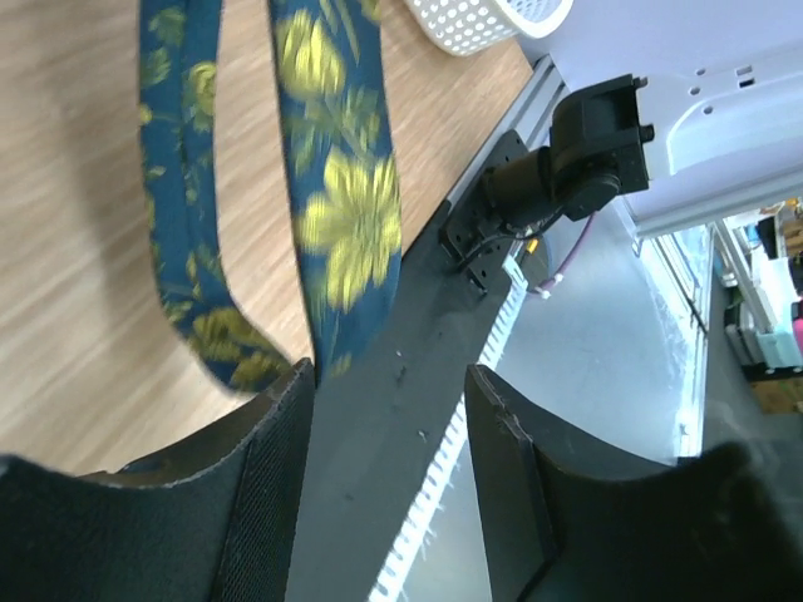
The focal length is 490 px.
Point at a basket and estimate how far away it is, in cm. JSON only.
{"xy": [464, 25], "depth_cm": 43.1}
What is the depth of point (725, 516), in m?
0.038
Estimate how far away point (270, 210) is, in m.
0.303
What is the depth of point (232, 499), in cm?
7.3
